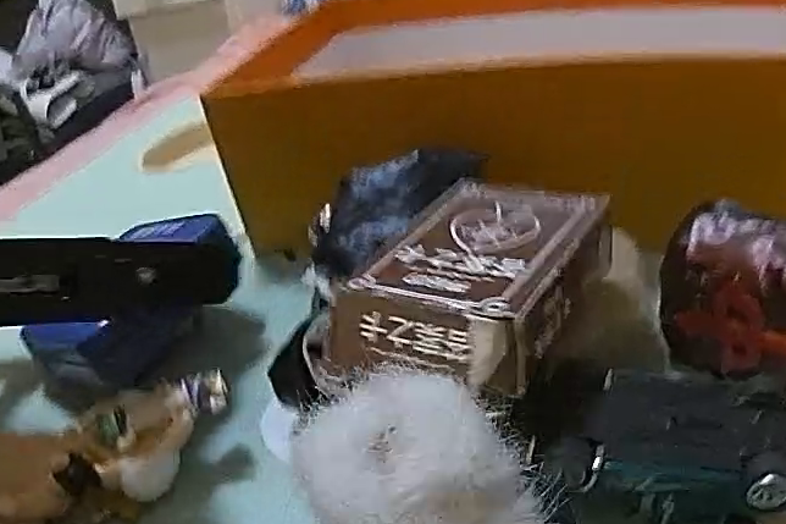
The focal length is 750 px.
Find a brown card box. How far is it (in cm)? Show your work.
Pixel: (477, 290)
Endpoints: (370, 266), (576, 300)
Size in the image = √((576 - 370)² + (300 - 266)²) = 209 px
Physical size ≈ 4.4 cm
Distance = focal length × physical size / size in the image = 750 × 4.4 / 209 = 15.8 cm
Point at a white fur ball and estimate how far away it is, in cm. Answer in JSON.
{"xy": [416, 487], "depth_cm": 10.0}
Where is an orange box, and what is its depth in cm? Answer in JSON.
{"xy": [667, 90], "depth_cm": 19.2}
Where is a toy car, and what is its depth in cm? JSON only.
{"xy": [693, 450], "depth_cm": 13.6}
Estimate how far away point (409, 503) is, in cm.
10.0
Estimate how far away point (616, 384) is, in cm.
15.3
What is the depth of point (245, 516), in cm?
17.4
